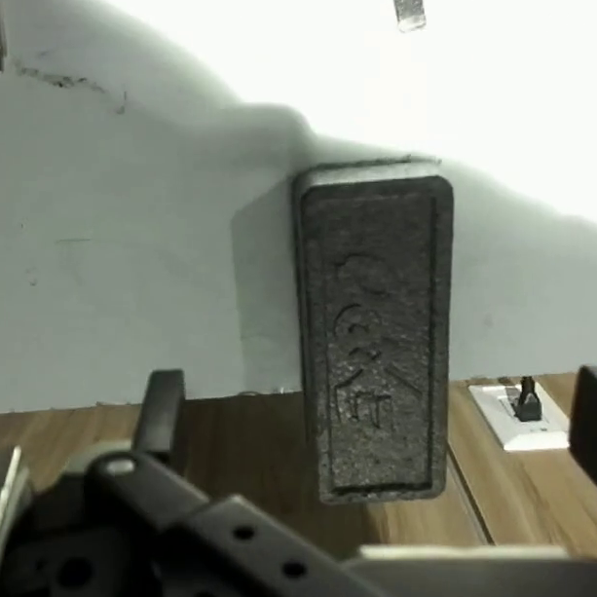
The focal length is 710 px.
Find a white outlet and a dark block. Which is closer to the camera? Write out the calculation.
White outlet: pixel (528, 435), depth ≈ 76.2 cm
Dark block: pixel (377, 339), depth ≈ 24.7 cm
Comparison: 24.7 < 76.2
Closer: dark block
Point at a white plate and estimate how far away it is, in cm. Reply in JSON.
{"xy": [99, 242], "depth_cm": 26.7}
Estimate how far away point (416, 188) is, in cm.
23.0
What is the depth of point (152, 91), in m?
0.247
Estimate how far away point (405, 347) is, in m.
0.247
